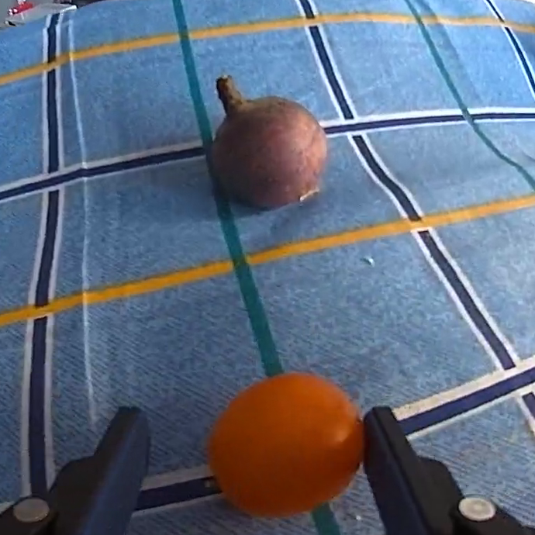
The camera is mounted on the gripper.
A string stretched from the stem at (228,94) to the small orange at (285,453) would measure 13.5 centimeters.
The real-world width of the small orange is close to 3.7 centimeters.
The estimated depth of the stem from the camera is 17.2 centimeters.
